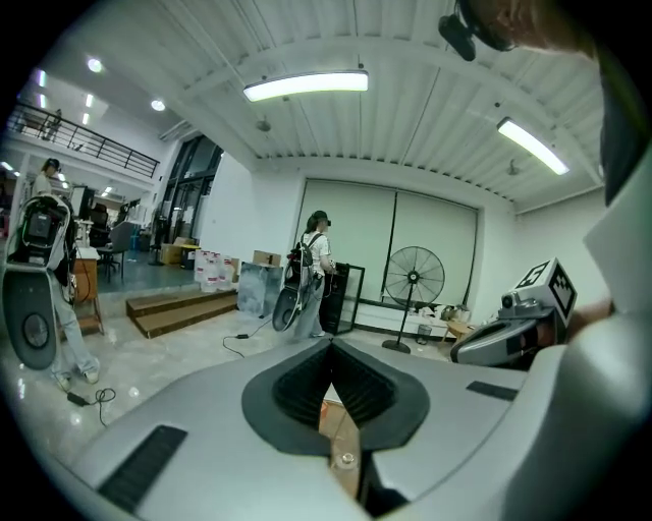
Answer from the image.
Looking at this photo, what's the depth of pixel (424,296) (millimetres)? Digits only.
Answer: 1815
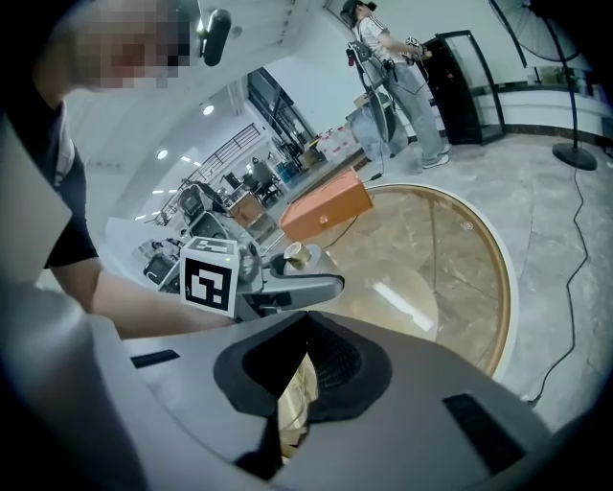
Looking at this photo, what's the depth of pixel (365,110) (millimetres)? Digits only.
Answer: 1412
